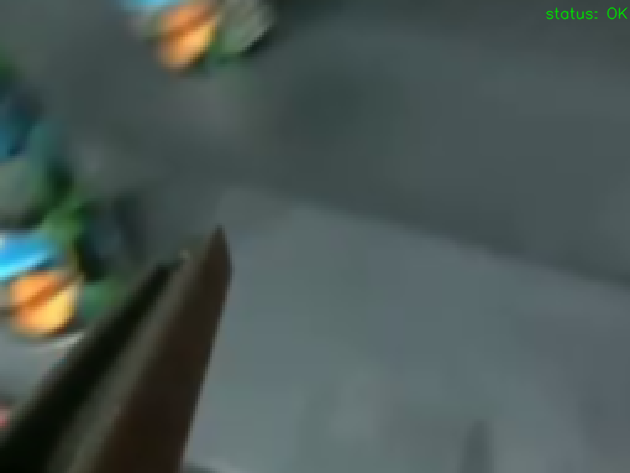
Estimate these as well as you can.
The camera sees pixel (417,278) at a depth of thirty-five centimetres.
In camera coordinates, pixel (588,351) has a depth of thirty-one centimetres.
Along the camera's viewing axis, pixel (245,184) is forty-one centimetres out.
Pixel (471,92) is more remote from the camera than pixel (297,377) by eight centimetres.
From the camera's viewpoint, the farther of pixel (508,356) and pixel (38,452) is pixel (508,356).
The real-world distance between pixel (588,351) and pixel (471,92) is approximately seventeen centimetres.
